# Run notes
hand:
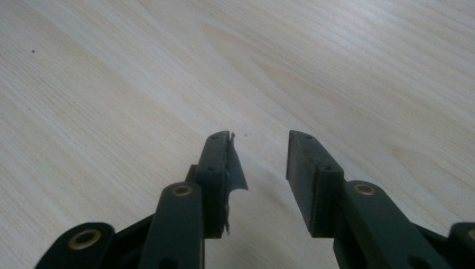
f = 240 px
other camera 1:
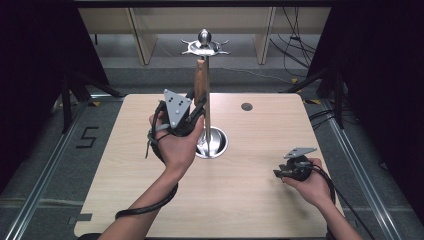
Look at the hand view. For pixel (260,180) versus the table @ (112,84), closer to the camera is pixel (260,180).
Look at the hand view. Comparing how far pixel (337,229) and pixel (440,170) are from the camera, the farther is pixel (440,170).
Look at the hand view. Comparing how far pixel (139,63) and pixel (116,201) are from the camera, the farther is pixel (139,63).
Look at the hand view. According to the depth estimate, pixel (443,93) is 0.149 m from the camera.
